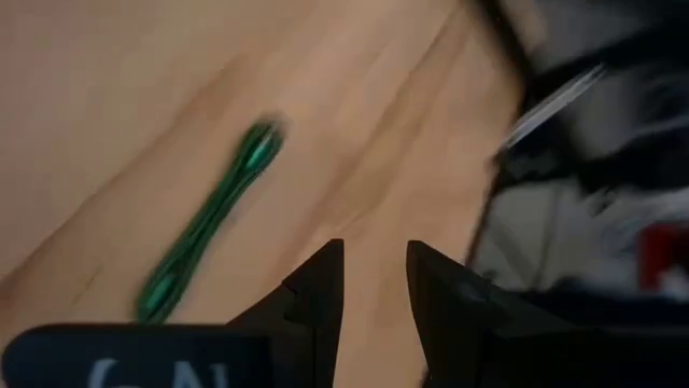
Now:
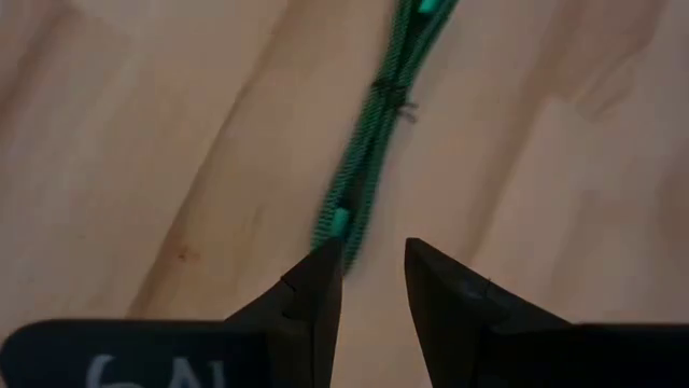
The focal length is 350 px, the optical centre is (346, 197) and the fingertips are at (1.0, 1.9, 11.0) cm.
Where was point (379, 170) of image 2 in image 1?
[203, 252]
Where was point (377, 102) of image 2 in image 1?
[212, 206]
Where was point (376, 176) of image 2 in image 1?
[199, 256]
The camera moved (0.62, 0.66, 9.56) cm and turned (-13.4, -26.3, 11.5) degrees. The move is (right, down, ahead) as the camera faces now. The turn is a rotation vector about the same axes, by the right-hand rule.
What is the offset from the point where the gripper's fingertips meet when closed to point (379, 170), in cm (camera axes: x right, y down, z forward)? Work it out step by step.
Same point in image 1: (203, 252)
Lens distortion: too large to triangulate
Depth by eye ~ 16.0 cm
Right of the camera = (x - centre x) * depth / focal length = (379 - 346) * 16.0 / 350 = 1.5 cm
Down from the camera = (y - centre y) * depth / focal length = (170 - 197) * 16.0 / 350 = -1.2 cm
Offset = (right, down, depth) - fingertips = (1.5, -1.2, 16.0) - (1.0, 1.9, 11.0) = (0.5, -3.1, 5.0) cm
Would closing now pinch that exact spot? no
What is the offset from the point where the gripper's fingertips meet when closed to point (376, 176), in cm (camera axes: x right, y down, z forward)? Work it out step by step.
Same point in image 1: (199, 256)
Lens distortion: small, but there's too little parallax to triangulate reliably
Depth by eye ~ 15.9 cm
Right of the camera = (x - centre x) * depth / focal length = (376 - 346) * 15.9 / 350 = 1.4 cm
Down from the camera = (y - centre y) * depth / focal length = (176 - 197) * 15.9 / 350 = -1.0 cm
Offset = (right, down, depth) - fingertips = (1.4, -1.0, 15.9) - (1.0, 1.9, 11.0) = (0.4, -2.9, 4.9) cm
Would closing now pinch that exact spot? no
